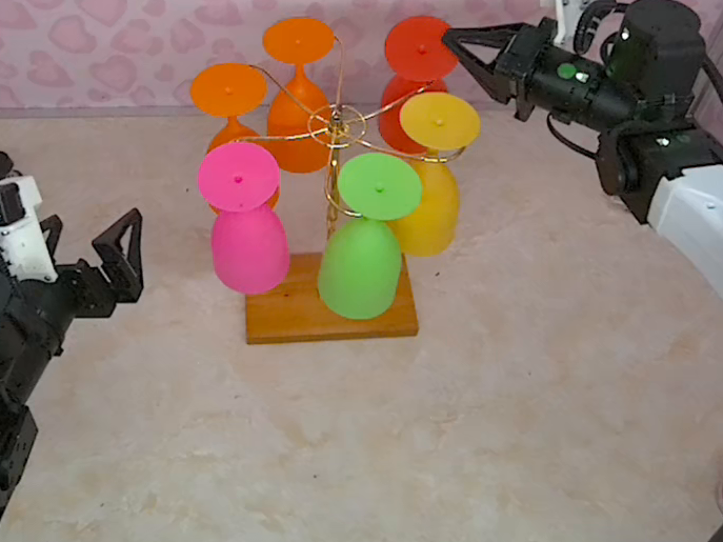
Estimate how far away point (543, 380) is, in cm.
95.1
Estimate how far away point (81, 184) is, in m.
1.14
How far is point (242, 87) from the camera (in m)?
0.78
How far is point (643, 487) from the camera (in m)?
0.87
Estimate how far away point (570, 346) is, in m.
0.97
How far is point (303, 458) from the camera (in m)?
0.88
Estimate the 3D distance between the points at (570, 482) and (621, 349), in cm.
19.0
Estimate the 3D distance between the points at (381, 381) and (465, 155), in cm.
35.7
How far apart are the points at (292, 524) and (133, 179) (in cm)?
53.2
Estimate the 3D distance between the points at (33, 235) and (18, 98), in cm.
64.6
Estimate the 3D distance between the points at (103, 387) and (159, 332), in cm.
9.7
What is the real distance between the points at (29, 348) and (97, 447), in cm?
31.0
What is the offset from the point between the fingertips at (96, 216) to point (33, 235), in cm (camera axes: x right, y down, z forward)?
-2.9, 1.1, -10.6
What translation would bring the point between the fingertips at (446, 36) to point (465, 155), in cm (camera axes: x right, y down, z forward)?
0.6, 11.9, -5.1
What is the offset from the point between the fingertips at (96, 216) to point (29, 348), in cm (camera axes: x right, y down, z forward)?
-2.4, 10.1, -13.0
